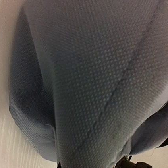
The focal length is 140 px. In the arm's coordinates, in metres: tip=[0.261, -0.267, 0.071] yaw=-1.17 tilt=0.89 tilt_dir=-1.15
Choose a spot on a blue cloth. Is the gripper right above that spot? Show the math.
Blue cloth: at (110, 79)
Where the gripper would land: (39, 136)
Gap right in the picture ≈ 0.006 m
Gap up in the picture ≈ 0.066 m
Picture right, in the arm's axes = (cos(yaw), sin(yaw)) = (cos(-1.17), sin(-1.17)) = (0.390, -0.921)
Picture up, in the arm's axes = (-sin(yaw), cos(yaw)) = (0.921, 0.390)
Move = gap right × picture right + gap up × picture up = 0.006 × (0.390, -0.921) + 0.066 × (0.921, 0.390) = (0.063, 0.020) m
Goal = tip + move = (0.261, -0.267) + (0.063, 0.020) = (0.324, -0.247) m
Length of the move = √(0.063² + 0.020²) = 0.066 m
Lined up (within 0.02 m)? 0.066 ≥ 0.02, so no
